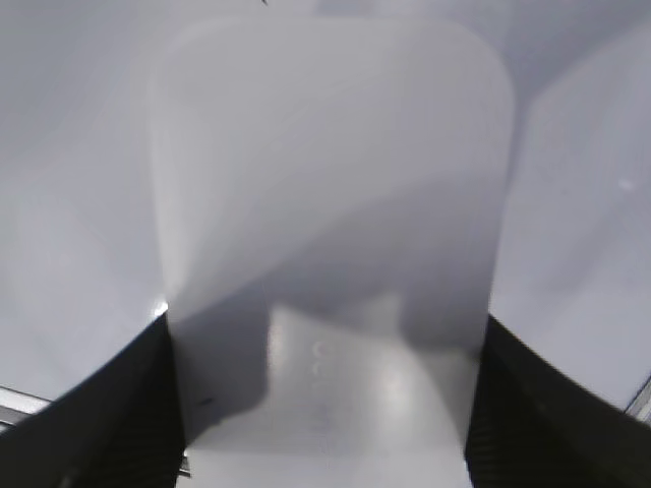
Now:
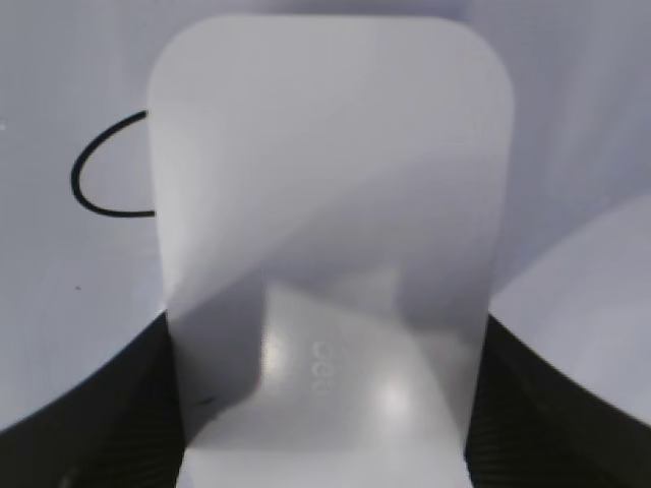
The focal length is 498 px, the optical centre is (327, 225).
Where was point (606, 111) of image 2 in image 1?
out of view
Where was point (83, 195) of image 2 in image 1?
out of view
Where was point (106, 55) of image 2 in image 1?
out of view
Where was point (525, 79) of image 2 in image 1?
out of view
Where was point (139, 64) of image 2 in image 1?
out of view
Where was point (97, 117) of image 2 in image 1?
out of view
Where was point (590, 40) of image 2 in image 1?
out of view
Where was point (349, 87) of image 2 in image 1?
out of view
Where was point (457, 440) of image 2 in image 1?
moved
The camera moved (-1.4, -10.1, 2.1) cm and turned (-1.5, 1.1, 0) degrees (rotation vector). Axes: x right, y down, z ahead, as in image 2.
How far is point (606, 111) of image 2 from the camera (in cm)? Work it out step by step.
In image 1: out of view, so can't triangulate
Estimated depth ≈ 11.9 cm
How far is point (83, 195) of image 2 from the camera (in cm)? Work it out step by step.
In image 1: out of view, so can't triangulate
Estimated depth ≈ 12.7 cm
